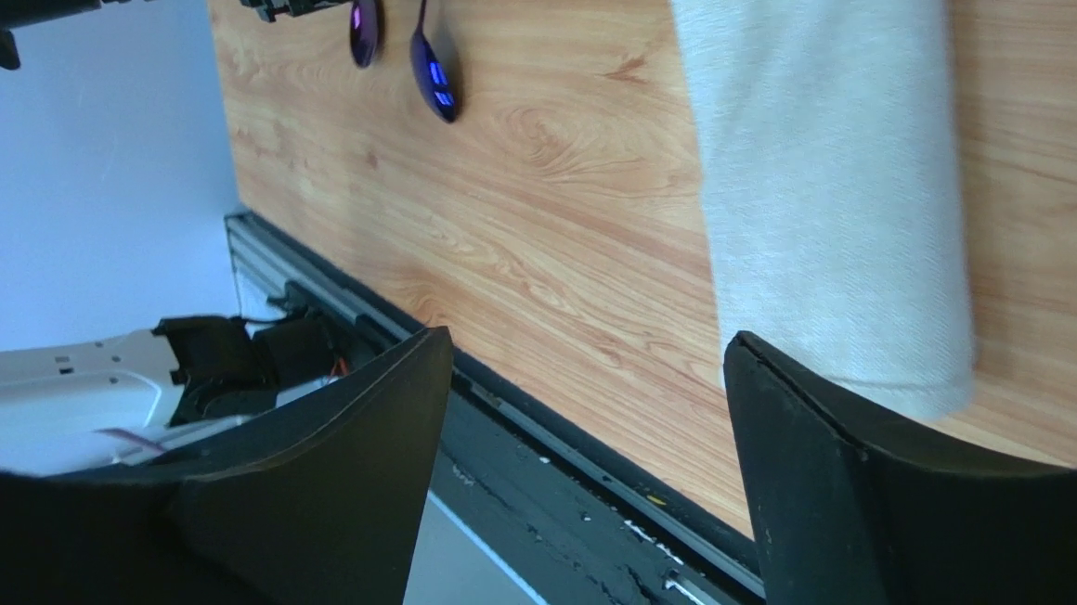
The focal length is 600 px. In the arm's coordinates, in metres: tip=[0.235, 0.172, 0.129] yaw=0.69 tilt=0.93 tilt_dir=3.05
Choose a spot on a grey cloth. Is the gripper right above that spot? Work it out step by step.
Grey cloth: at (806, 12)
Where the gripper would land: (769, 262)
Gap right in the picture ≈ 0.008 m
Gap up in the picture ≈ 0.082 m
Picture right, in the arm's axes = (cos(yaw), sin(yaw)) = (cos(0.69), sin(0.69)) = (0.771, 0.637)
Picture up, in the arm's axes = (-sin(yaw), cos(yaw)) = (-0.637, 0.771)
Move = gap right · picture right + gap up · picture up = 0.008 · (0.771, 0.637) + 0.082 · (-0.637, 0.771) = (-0.046, 0.068) m
Goal = tip + move = (0.235, 0.172) + (-0.046, 0.068) = (0.189, 0.240) m
Length of the move = √((-0.046)² + 0.068²) = 0.082 m
Lined up (within 0.02 m)? 0.082 ≥ 0.02, so no
